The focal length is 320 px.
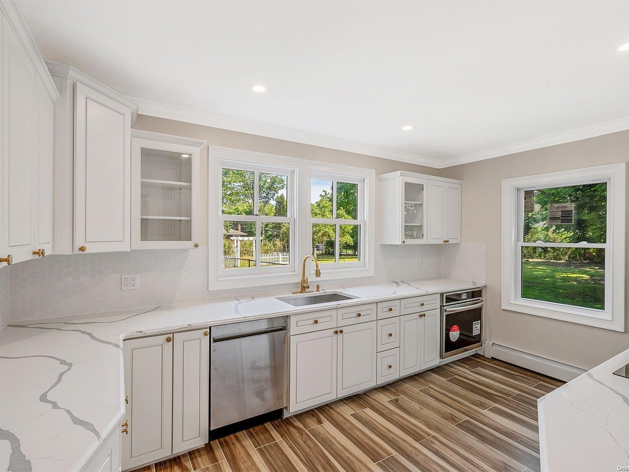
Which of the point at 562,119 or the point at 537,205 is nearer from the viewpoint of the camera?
the point at 562,119

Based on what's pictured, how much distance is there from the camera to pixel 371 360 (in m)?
3.07

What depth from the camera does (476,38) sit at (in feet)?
5.76

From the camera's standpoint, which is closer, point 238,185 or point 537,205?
point 238,185

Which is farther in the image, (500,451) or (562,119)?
(562,119)

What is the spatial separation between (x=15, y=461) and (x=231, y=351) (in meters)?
1.54

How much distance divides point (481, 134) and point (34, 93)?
143 inches

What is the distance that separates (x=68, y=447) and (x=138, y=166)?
6.00ft

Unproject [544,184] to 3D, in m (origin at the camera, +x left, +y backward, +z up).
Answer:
(-2.53, -3.65, 0.57)

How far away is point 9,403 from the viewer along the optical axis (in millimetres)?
1050

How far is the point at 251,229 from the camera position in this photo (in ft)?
10.3

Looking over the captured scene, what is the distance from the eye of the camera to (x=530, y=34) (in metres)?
1.73

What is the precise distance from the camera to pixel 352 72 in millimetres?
2093

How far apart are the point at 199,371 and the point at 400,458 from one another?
4.87ft

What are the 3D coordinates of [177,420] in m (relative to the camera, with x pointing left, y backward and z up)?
(0.91, -2.09, -1.22)

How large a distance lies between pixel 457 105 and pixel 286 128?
1527 millimetres

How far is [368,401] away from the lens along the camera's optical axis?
9.65ft

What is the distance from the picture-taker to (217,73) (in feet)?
6.84

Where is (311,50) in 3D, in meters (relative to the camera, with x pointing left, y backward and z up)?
(0.02, -1.85, 1.07)

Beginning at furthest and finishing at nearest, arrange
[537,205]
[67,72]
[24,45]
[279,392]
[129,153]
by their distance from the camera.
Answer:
[537,205] > [279,392] > [129,153] > [67,72] > [24,45]

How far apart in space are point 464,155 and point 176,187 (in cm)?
360

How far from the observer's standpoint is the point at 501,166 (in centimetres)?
396

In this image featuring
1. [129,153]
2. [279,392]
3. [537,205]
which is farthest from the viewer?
[537,205]
